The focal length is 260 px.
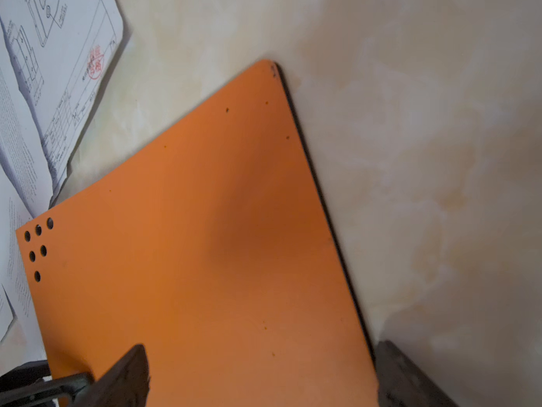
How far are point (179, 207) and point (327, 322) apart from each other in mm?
82

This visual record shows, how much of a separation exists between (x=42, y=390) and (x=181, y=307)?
0.119 meters

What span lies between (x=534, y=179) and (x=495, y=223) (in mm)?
13

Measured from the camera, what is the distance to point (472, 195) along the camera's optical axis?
7.7 cm

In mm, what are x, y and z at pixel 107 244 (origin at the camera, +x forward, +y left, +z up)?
(153, 99, -23)

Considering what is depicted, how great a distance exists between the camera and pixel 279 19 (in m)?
0.102

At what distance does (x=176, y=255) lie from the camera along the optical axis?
130 millimetres

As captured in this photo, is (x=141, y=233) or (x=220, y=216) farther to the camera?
(x=141, y=233)

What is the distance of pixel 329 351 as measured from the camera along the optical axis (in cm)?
9.9

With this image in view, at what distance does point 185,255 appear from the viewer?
0.127 metres

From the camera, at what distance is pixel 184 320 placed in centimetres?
13.0

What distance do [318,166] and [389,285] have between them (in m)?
0.046

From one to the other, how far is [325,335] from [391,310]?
0.025 metres

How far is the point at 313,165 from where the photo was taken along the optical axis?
0.331 ft

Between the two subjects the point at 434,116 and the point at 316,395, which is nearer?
the point at 434,116

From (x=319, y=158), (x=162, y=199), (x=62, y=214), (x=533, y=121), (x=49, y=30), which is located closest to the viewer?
(x=533, y=121)

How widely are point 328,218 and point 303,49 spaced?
0.195 ft

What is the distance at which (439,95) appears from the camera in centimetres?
7.9

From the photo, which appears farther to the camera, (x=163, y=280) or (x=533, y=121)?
(x=163, y=280)

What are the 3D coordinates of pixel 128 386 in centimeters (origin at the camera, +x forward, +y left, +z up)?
(7.8, 4.5, -5.3)

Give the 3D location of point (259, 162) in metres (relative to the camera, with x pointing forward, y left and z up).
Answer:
(0.106, 0.005, 0.016)

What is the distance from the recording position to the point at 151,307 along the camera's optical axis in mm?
140

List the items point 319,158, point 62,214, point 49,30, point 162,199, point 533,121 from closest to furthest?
1. point 533,121
2. point 319,158
3. point 162,199
4. point 62,214
5. point 49,30
